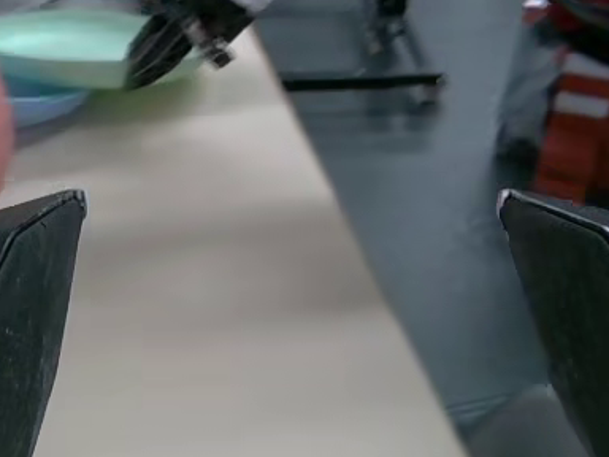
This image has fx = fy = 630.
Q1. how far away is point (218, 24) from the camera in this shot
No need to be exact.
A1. 398 mm

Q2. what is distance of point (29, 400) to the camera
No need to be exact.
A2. 75 mm

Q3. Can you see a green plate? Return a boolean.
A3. true

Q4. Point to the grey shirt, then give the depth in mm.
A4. no grey shirt in view

